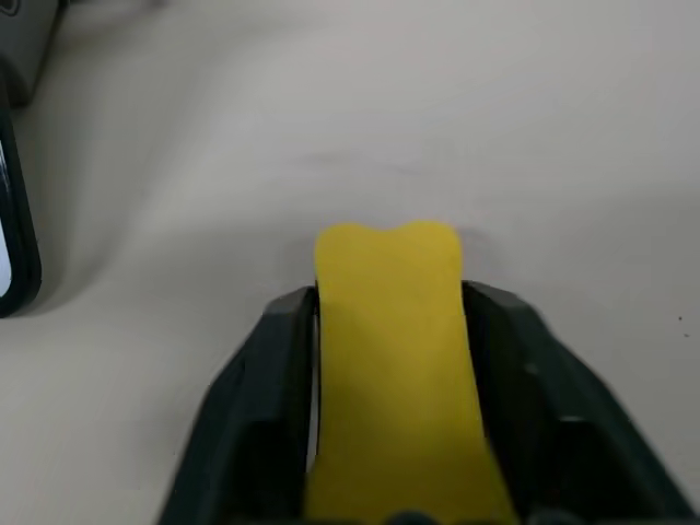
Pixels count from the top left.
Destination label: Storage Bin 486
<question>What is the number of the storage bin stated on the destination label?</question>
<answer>The stated storage bin number is 486.</answer>
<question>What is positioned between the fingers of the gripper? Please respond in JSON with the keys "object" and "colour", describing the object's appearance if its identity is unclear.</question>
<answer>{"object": "block-like item with a wavy top edge", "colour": "yellow"}</answer>
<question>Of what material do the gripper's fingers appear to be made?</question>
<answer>Apparently plastic or rubber.</answer>
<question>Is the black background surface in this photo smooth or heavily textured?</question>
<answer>It is pale, not black, and looks smooth.</answer>
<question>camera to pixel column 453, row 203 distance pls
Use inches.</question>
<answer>5</answer>
